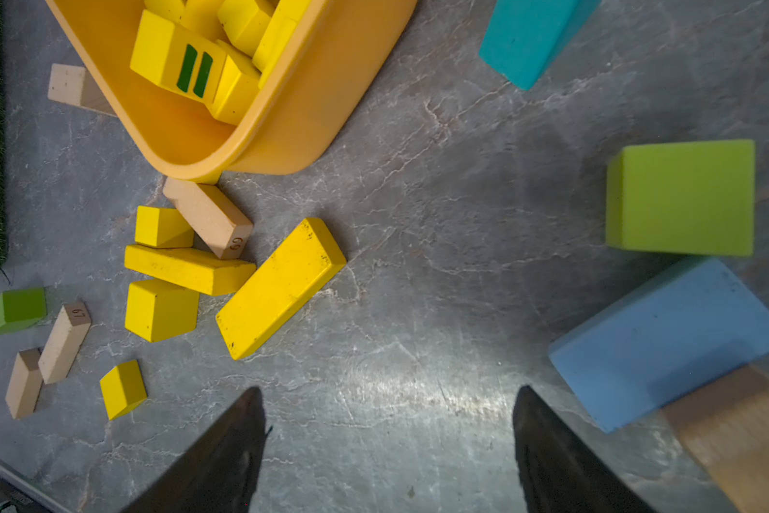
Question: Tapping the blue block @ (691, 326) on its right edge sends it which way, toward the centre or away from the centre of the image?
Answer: toward the centre

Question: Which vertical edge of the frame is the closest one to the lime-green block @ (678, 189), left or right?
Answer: right

